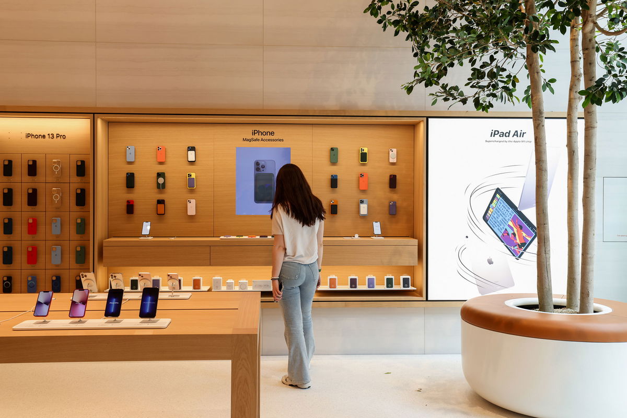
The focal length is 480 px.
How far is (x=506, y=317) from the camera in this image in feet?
9.43

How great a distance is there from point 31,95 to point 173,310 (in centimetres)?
291

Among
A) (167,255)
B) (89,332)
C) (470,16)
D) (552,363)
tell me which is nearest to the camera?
(89,332)

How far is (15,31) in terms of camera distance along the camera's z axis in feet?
13.8

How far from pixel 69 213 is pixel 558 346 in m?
4.12

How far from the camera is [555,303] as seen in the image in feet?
11.3

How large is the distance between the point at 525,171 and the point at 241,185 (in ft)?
8.62

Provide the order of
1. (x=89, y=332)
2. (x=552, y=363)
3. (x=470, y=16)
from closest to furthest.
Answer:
(x=89, y=332), (x=552, y=363), (x=470, y=16)

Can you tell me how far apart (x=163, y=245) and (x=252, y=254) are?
0.78 meters

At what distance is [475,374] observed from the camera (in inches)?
121

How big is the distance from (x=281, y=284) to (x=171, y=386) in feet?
3.70

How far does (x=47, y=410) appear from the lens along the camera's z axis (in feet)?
10.2

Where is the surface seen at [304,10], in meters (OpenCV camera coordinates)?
(-0.08, -1.80, 4.36)

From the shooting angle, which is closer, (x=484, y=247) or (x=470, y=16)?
(x=470, y=16)

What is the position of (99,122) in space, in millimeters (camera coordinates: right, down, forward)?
(-1871, -755, 4195)

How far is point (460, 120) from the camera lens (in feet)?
14.1

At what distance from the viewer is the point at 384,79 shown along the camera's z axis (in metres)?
4.39

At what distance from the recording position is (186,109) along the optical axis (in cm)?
420

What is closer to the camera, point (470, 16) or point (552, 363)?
point (552, 363)

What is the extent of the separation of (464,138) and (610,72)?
1.45 metres

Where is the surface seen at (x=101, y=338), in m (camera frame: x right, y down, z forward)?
(-0.86, 0.53, 1.95)

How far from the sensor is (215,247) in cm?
422

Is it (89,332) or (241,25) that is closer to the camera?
(89,332)
